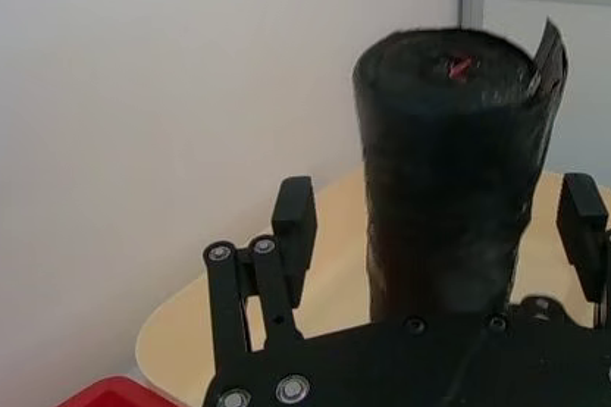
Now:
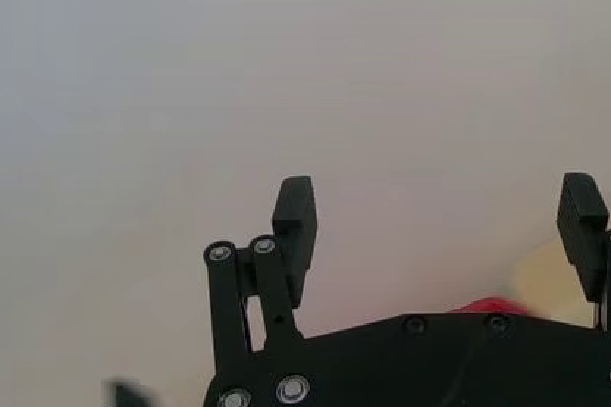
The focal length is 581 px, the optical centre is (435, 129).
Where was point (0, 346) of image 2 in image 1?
out of view
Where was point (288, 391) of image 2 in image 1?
on the gripper
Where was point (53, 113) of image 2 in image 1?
out of view
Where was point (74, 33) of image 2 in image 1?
out of view
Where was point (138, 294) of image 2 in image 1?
out of view
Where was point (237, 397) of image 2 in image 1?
on the gripper
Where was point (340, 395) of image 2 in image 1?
on the gripper
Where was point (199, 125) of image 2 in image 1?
out of view
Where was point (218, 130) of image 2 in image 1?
out of view
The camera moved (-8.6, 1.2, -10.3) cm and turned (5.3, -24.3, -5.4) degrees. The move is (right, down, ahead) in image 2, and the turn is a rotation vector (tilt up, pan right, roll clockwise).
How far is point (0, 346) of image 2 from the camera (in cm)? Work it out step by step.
Same point in image 1: out of view, so can't triangulate
Depth ≈ 30.8 cm
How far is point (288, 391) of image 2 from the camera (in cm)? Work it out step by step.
Same point in image 1: it moves with the camera, so can't triangulate
Depth ≈ 10.5 cm
